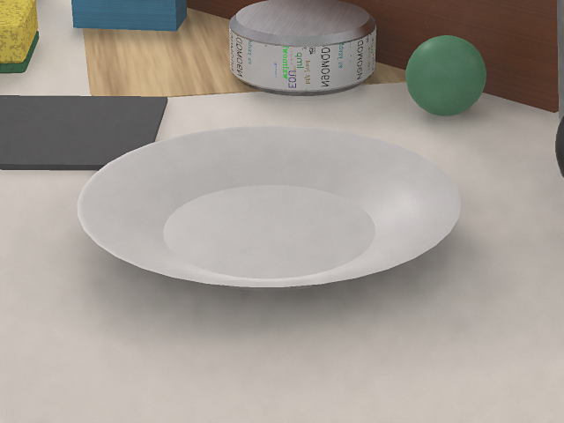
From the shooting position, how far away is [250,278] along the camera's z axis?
50.7cm

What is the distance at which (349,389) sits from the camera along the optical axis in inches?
17.36

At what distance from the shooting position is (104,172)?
564 millimetres

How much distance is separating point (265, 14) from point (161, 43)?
0.093 m

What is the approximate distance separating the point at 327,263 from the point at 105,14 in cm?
36.2

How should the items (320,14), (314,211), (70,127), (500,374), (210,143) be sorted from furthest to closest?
1. (320,14)
2. (70,127)
3. (210,143)
4. (314,211)
5. (500,374)

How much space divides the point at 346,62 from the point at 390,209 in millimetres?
169

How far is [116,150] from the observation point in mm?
630

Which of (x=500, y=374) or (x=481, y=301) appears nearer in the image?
(x=500, y=374)

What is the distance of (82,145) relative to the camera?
636 millimetres

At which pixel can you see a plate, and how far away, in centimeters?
(269, 206), 56.8 centimeters

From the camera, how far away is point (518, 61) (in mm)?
687

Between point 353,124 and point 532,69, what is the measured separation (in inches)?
4.07

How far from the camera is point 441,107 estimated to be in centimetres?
66.3

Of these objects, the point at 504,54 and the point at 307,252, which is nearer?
the point at 307,252

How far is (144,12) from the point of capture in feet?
2.673

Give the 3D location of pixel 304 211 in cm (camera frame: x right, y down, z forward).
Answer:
(1.0, 0.0, 56.3)

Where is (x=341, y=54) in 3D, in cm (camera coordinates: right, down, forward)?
(3.3, -8.7, 69.8)
